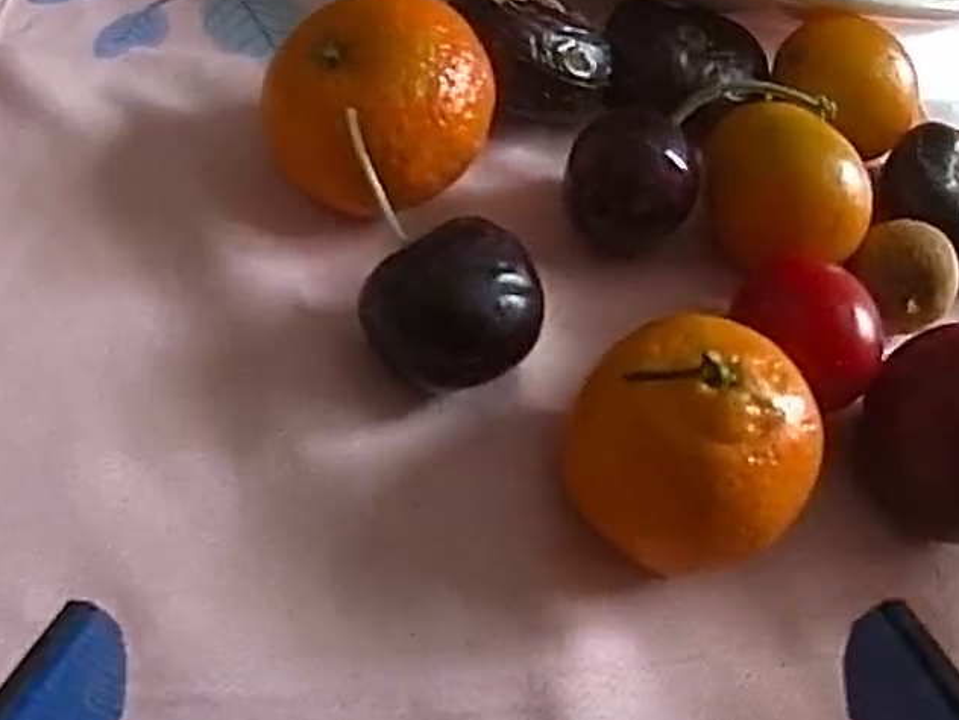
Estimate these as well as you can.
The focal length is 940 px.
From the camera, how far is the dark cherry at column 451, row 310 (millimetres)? 148 millimetres.
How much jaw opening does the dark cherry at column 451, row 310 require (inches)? 1.2 inches.
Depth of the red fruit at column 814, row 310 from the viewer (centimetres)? 15.4 centimetres.
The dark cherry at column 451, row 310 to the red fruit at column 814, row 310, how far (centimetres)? 6.2 centimetres.
